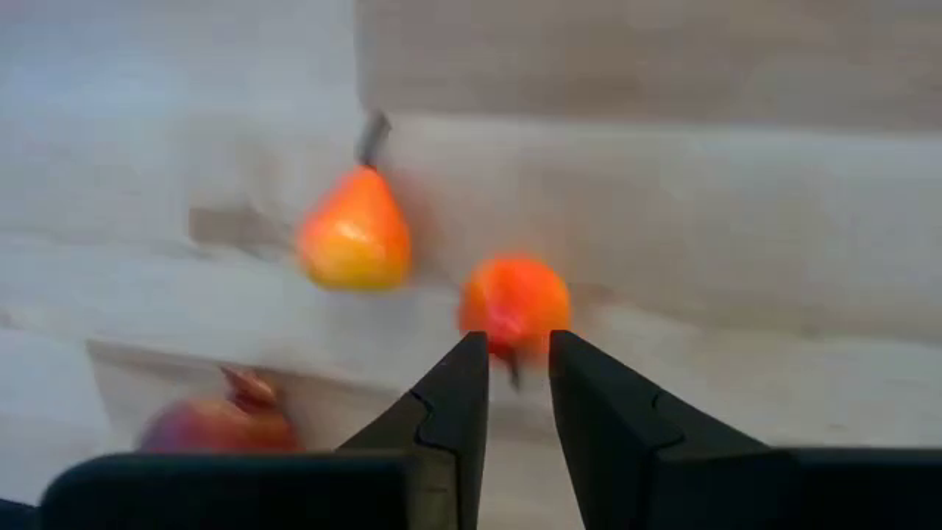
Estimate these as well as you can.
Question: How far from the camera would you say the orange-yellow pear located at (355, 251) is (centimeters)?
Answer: 12.0 centimetres.

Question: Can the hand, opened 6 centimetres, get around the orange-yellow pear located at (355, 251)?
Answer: Yes.

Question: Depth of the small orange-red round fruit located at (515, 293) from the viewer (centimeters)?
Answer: 12.7 centimetres.

